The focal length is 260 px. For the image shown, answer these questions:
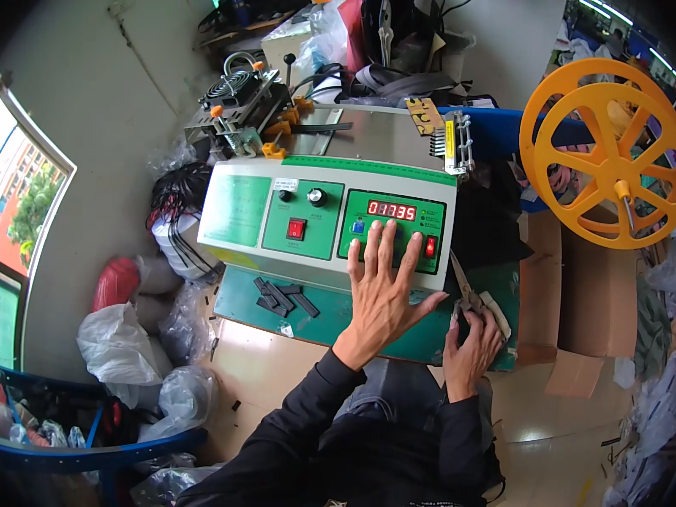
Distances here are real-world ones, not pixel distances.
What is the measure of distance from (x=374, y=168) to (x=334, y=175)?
2.30 inches

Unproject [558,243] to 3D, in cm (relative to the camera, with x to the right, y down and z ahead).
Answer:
(69.9, -3.7, 60.2)

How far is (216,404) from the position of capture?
100.3 cm

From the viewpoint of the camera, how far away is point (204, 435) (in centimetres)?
93.1

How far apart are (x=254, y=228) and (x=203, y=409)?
0.939 meters

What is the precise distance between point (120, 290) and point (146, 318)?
0.199m

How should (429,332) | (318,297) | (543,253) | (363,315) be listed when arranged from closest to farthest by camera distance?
(363,315) → (429,332) → (318,297) → (543,253)

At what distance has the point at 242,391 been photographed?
42.99 inches

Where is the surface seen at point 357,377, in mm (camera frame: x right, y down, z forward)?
(26, 164, 316)

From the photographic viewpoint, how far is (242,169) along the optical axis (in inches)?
15.56

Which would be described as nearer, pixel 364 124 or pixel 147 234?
pixel 364 124

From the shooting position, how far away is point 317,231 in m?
0.360

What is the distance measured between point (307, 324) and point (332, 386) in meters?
0.160

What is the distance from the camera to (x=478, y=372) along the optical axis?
347mm

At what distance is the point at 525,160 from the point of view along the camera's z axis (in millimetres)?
361

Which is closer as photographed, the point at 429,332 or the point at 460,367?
the point at 460,367

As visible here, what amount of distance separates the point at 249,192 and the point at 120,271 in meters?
1.030

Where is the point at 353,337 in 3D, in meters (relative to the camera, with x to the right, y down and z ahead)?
(0.020, 0.108, 0.323)

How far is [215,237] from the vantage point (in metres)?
0.399

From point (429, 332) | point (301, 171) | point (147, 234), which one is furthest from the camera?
point (147, 234)

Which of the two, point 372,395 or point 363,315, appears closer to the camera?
point 363,315

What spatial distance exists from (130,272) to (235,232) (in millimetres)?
1015

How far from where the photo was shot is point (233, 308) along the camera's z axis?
48.3 centimetres
